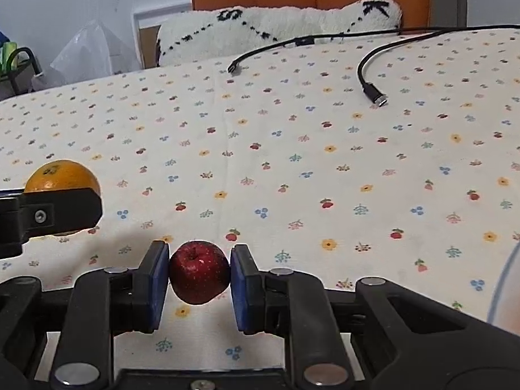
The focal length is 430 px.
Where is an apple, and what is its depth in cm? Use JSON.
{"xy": [199, 271], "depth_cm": 12.2}
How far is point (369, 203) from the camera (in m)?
0.226
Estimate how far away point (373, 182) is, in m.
0.239
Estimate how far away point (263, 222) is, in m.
0.234
